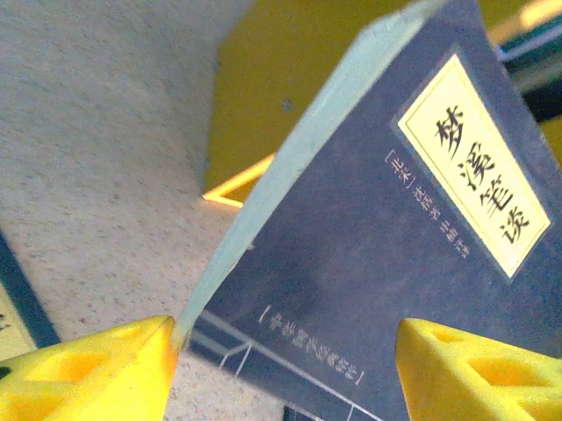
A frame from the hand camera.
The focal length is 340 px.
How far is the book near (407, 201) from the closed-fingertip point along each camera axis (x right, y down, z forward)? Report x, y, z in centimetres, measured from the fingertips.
(3.9, -3.7, 1.6)

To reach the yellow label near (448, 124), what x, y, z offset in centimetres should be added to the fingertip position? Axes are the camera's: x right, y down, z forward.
(5.3, -6.2, 1.6)

